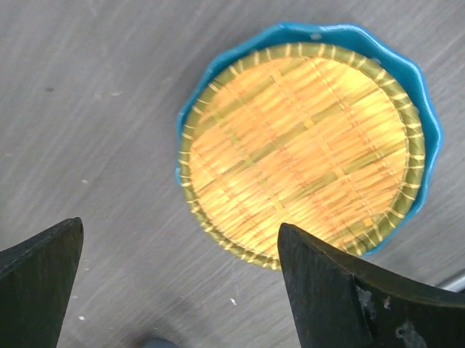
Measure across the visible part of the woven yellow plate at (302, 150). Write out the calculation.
Actual size ≈ 17.6 cm
Edge pixels: (180, 173), (422, 132)
Apparent size = √((422 - 180)² + (173 - 132)²) = 245 px
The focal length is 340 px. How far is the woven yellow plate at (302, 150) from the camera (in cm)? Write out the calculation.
Depth = focal length · actual size / apparent size = 340 · 17.6 / 245 = 24.4 cm
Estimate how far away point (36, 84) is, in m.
0.33
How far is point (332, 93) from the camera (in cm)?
24.5
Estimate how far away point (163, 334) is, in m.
0.39
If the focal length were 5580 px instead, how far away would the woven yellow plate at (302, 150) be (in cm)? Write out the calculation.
Depth = focal length · actual size / apparent size = 5580 · 17.6 / 245 = 400.8 cm
